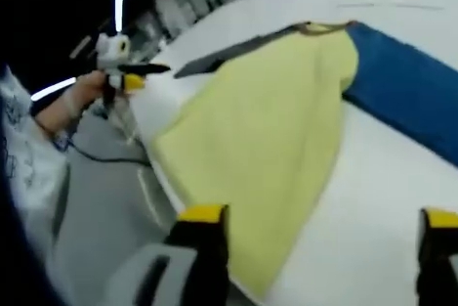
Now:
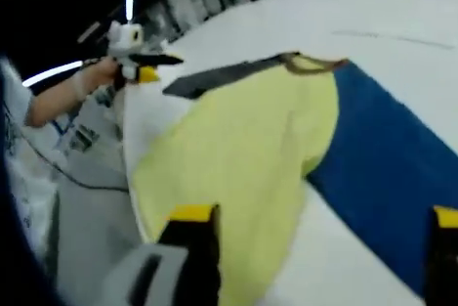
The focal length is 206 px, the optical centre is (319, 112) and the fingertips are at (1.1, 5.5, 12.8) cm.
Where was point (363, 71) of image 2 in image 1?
[370, 27]
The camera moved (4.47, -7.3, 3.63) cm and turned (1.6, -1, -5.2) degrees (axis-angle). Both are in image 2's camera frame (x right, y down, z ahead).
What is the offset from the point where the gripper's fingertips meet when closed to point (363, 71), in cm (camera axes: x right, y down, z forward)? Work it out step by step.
Match in image 1: (370, 27)
Lens distortion: too large to triangulate
Depth by eye ≈ 30.6 cm
Right of the camera ≈ 6.7 cm
Down from the camera ≈ -6.2 cm
From the fingertips = (right, down, depth) - fingertips = (6.7, -6.2, 30.6) - (1.1, 5.5, 12.8) = (5.6, -11.7, 17.8) cm
If I closed now, would that point be between the fingertips? no
